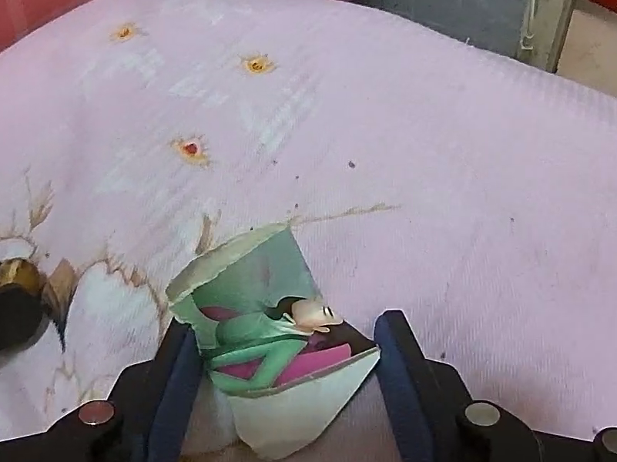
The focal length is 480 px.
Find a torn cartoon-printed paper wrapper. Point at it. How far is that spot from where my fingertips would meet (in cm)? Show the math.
Where the fingertips would meet: pixel (285, 332), depth ≈ 12.9 cm
Torn cartoon-printed paper wrapper: pixel (288, 363), depth ≈ 10.7 cm
Forward = object depth − fingertip depth = 10.7 − 12.9 = -2.2 cm
Right of the fingertips ≈ 0.0 cm
Down from the fingertips ≈ 0.1 cm
Straight-line distance = √(forward² + right² + down²) = √((-2.2)² + 0.0² + 0.1²) = 2.2 cm
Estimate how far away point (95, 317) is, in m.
0.120
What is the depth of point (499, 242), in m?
0.125
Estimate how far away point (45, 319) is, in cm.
12.3
